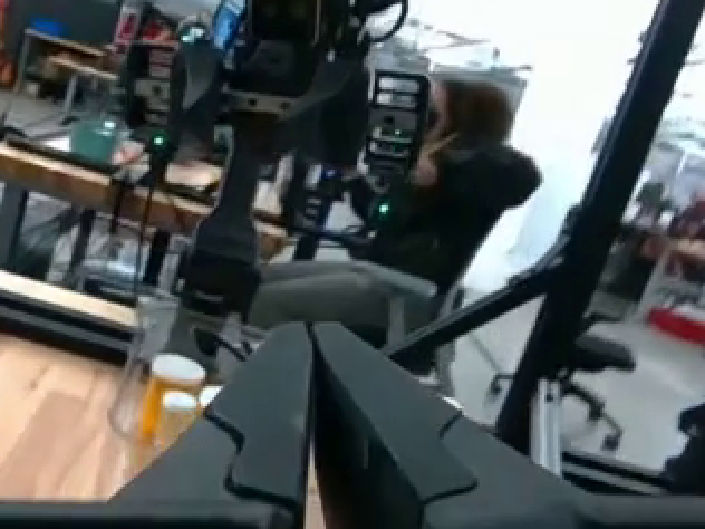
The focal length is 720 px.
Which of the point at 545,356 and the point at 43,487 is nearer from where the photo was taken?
the point at 43,487

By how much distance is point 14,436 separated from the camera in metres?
0.552

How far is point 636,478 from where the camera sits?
89.4 centimetres

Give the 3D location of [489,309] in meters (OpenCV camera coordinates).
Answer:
(0.140, 0.046, 0.786)

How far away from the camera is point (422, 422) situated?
76 mm

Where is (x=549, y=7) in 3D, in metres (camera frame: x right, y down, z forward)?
(1.332, -1.765, 5.087)

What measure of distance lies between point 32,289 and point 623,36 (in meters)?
5.116

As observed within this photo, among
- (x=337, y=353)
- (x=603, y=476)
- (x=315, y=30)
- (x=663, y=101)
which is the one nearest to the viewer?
(x=337, y=353)

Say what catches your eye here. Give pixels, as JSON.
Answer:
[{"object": "seated person", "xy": [462, 193]}]

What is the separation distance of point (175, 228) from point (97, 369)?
1.085m

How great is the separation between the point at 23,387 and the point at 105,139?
148.7 centimetres

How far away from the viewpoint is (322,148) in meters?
0.445

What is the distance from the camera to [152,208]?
1760 mm

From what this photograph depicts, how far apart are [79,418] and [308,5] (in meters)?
0.403

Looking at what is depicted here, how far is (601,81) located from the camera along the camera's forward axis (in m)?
5.243

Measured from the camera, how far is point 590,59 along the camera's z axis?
519.5cm

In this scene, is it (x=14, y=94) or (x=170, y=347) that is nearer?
(x=170, y=347)

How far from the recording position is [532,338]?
0.812 metres
